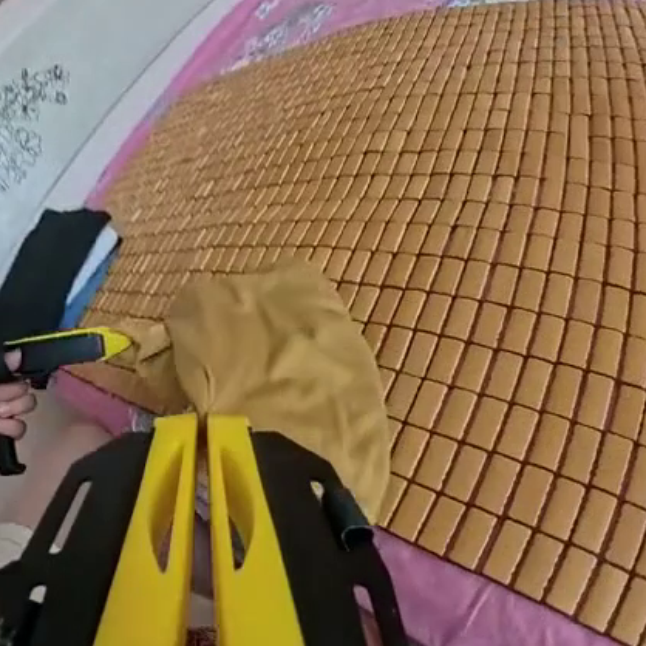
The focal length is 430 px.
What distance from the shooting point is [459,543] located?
0.895 feet

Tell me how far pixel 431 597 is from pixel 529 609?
0.070 meters

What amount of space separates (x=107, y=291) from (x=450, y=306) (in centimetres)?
60.1

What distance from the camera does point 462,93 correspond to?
557 mm

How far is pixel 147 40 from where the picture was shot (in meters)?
1.143

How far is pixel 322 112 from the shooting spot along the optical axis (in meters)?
0.689

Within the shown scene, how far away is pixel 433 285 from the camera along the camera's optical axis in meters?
0.408

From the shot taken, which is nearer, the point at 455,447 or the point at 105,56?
the point at 455,447

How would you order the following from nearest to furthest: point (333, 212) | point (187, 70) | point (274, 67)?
point (333, 212)
point (274, 67)
point (187, 70)

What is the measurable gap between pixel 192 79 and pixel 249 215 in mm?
860

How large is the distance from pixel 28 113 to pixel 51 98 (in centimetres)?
8.0

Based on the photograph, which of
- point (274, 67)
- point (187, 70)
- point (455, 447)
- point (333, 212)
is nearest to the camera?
point (455, 447)

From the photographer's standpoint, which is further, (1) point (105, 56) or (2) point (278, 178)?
(1) point (105, 56)

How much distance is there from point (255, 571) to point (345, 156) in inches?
23.00

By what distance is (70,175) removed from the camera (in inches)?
40.06

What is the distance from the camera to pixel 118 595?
0.055 m

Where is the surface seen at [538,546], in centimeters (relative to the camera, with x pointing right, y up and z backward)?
(15.2, -13.5, -25.2)

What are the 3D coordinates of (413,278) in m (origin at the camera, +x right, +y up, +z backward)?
(0.086, 0.043, -0.422)

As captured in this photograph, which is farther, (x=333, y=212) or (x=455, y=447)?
(x=333, y=212)

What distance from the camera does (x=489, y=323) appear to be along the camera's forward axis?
1.189 ft

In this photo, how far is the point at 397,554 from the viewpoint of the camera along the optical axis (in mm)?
290

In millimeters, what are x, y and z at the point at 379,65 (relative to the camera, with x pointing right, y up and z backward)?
(118, 437, -700)

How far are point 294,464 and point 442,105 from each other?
1.933 feet
